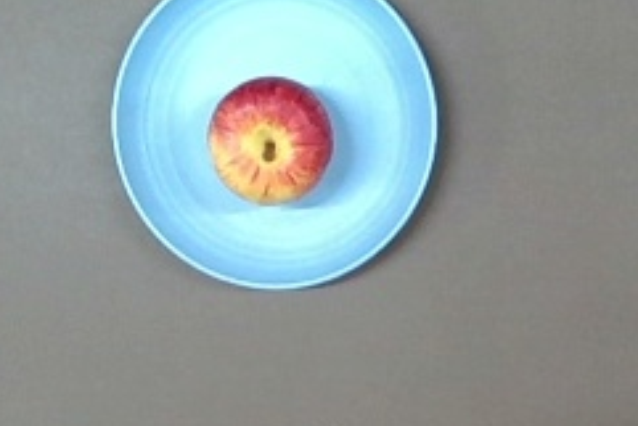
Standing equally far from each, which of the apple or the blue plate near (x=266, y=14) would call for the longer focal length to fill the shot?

The apple.

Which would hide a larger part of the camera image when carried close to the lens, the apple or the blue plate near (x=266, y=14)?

The blue plate.

